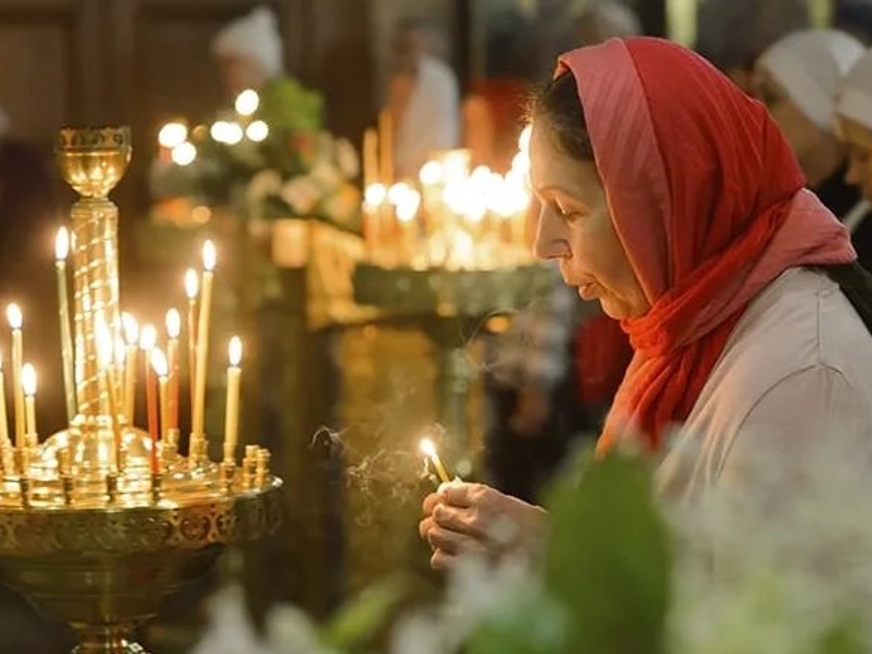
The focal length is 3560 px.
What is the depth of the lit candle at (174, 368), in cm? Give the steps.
Edges: (172, 307), (172, 429)
Real size ≈ 14.4 cm
Size in pixels = 429 − 307 = 122 px
Depth = focal length × real size ÷ size in pixels = 3560 × 14.4 ÷ 122 = 420.2 cm
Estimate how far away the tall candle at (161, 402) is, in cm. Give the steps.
Edges: (161, 347), (160, 473)
Real size ≈ 14.5 cm
Size in pixels = √((161 − 160)² + (473 − 347)²) = 126 px
Depth = focal length × real size ÷ size in pixels = 3560 × 14.5 ÷ 126 = 409.7 cm
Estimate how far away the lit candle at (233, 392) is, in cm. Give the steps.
Edges: (236, 335), (229, 465)
Real size ≈ 15.3 cm
Size in pixels = √((236 − 229)² + (465 − 335)²) = 130 px
Depth = focal length × real size ÷ size in pixels = 3560 × 15.3 ÷ 130 = 419.0 cm
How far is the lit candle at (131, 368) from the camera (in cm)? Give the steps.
Edges: (130, 312), (132, 424)
Real size ≈ 13.2 cm
Size in pixels = √((132 − 130)² + (424 − 312)²) = 112 px
Depth = focal length × real size ÷ size in pixels = 3560 × 13.2 ÷ 112 = 419.6 cm
